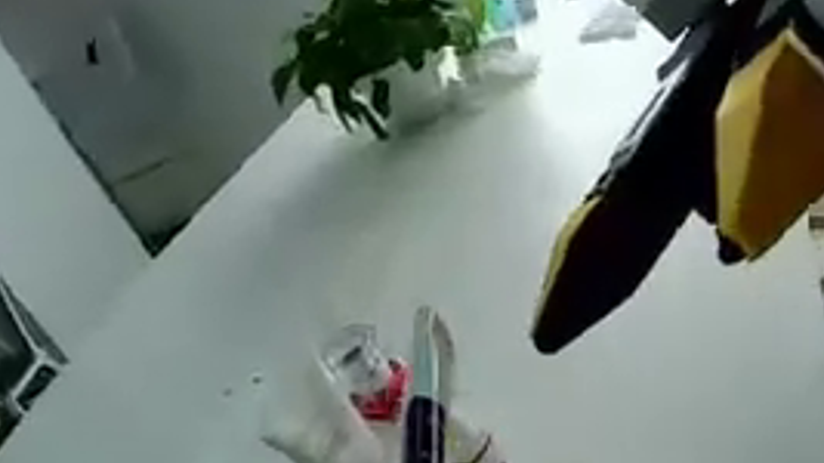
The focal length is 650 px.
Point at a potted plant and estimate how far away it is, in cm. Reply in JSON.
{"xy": [405, 4], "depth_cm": 105.2}
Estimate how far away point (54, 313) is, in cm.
264.1
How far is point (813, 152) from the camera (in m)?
0.127
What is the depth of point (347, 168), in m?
1.172
